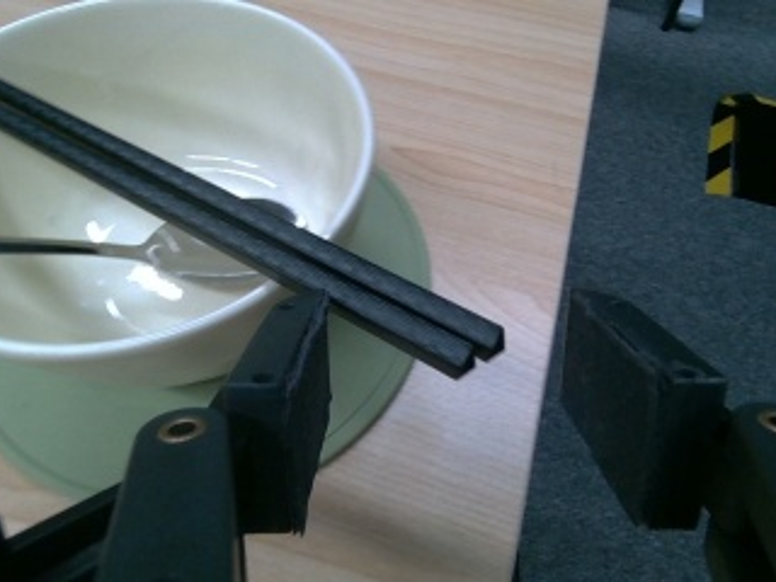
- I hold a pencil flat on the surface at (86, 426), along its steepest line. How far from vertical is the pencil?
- 90 deg
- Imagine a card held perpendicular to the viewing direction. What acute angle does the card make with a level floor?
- 30 deg
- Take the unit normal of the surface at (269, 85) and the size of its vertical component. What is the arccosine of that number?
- 73 deg
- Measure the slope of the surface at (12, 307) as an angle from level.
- 72 deg
